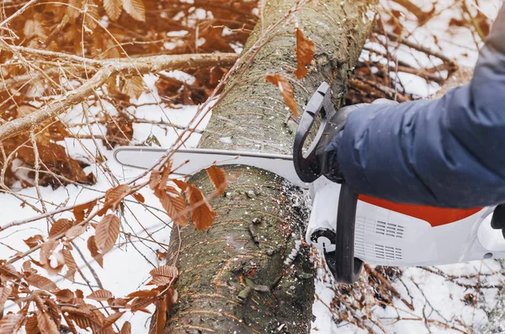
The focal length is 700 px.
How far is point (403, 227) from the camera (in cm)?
101.8
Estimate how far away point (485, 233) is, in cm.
101.2
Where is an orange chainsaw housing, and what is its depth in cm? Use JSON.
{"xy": [423, 211], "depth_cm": 99.8}
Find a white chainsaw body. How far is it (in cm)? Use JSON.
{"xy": [406, 234], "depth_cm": 102.1}
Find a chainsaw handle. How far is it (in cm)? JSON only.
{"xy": [346, 237], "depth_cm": 100.6}
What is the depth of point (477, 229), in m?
1.008
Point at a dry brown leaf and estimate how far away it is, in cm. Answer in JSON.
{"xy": [303, 54], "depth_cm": 102.1}
